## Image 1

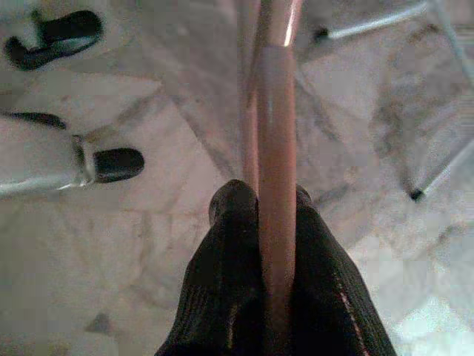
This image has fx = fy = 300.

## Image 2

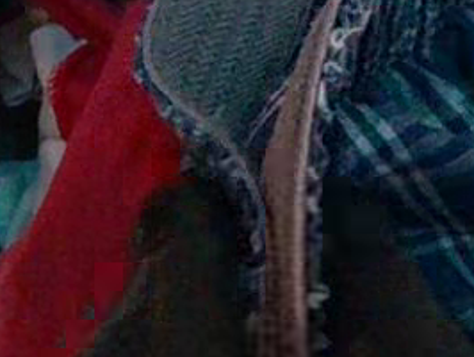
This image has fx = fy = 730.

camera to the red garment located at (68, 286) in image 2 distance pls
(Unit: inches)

5.2 inches

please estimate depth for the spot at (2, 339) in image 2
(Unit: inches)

5.6 inches

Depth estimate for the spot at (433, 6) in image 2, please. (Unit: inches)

4.8 inches

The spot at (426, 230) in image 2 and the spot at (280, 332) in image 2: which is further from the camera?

The spot at (426, 230) in image 2

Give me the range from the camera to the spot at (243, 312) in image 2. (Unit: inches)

2.6 inches

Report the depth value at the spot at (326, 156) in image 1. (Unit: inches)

28.6 inches

